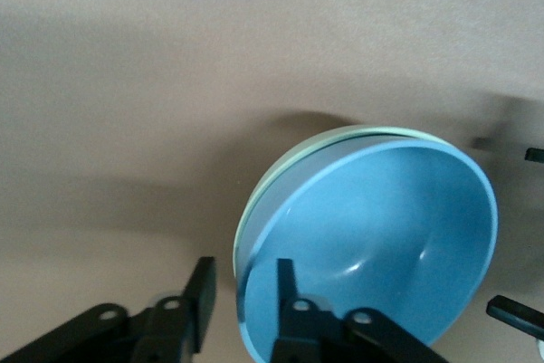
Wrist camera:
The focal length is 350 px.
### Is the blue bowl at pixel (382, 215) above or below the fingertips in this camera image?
In the camera image, the blue bowl at pixel (382, 215) is above the fingertips.

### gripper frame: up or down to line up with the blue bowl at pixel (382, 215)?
Move the gripper up.

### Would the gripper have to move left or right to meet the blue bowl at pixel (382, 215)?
It's right for the blue bowl at pixel (382, 215).

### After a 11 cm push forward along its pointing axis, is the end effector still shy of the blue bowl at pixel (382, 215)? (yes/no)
no

